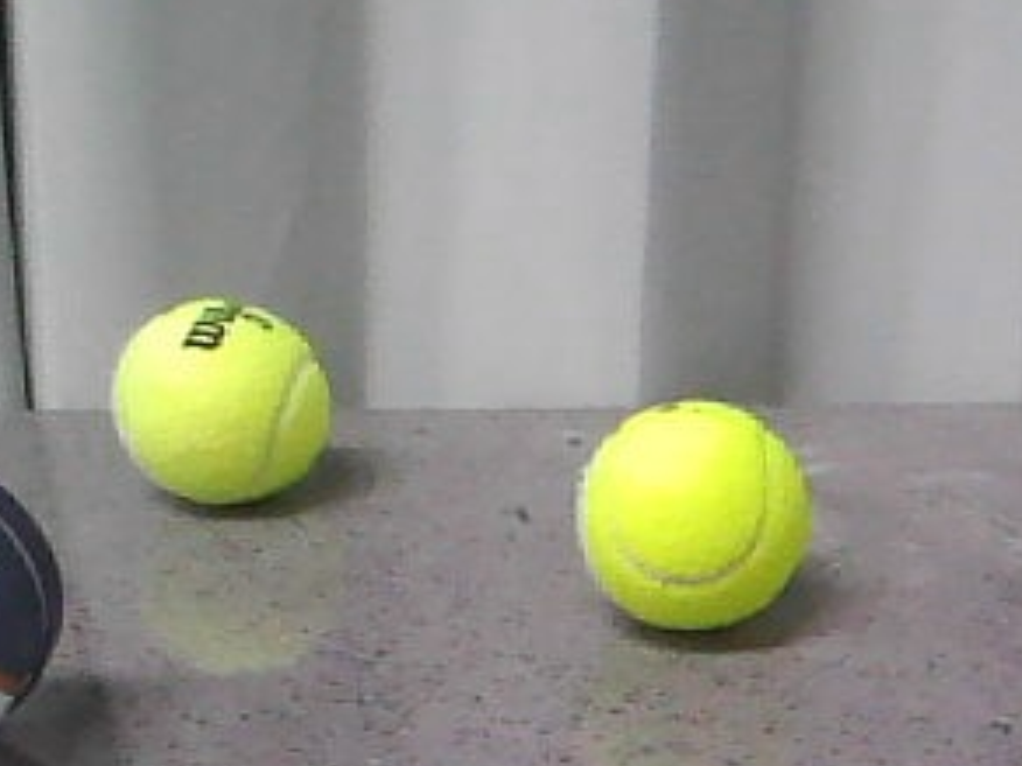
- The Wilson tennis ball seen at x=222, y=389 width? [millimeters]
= 67
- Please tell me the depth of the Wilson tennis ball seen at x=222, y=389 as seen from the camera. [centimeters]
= 54.9
